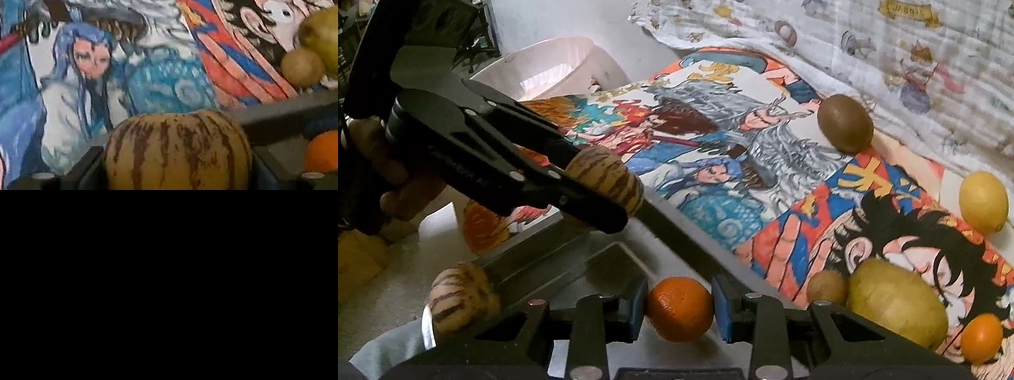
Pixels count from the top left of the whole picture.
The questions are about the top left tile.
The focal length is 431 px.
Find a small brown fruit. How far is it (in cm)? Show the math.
Position in the image: (302, 66)
Endpoints: (289, 82), (317, 54)
Size in the image = sqrt((317 - 289)^2 + (82 - 54)^2) = 40 px
Physical size: about 2.6 cm
Distance from the camera = focal length * physical size / size in the image = 431 * 2.6 / 40 = 28.0 cm
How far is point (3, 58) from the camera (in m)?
0.207
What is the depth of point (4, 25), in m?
0.225
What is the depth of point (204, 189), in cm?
12.3
